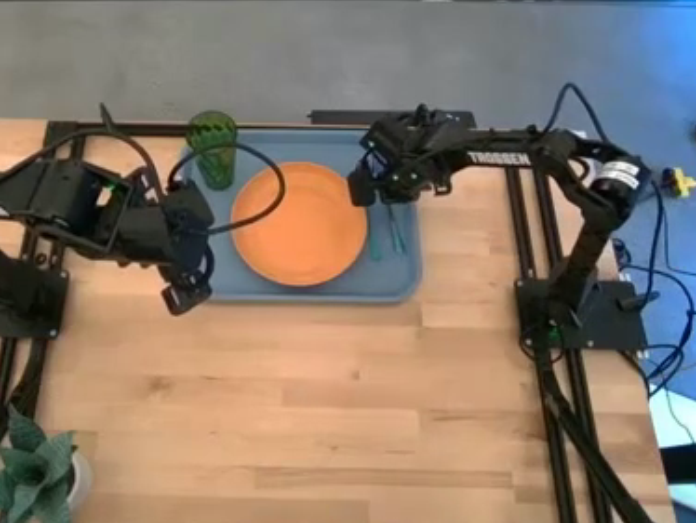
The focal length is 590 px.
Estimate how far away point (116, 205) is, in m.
0.569
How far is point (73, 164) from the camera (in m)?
0.550
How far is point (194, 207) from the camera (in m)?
0.660
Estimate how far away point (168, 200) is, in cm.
66.6
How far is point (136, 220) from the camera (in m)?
0.563
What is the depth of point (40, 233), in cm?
54.8
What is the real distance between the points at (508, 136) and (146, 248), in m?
0.512
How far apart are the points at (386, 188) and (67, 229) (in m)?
0.643
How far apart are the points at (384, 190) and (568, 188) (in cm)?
36.1
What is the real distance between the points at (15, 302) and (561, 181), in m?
0.788
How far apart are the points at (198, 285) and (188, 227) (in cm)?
11.3
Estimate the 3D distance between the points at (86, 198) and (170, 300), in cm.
17.7
